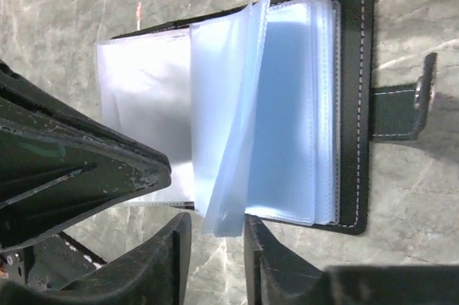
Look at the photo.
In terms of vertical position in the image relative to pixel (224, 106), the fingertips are further down.
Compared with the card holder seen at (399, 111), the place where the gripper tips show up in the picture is lower.
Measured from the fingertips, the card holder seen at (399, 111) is 8.7 cm away.
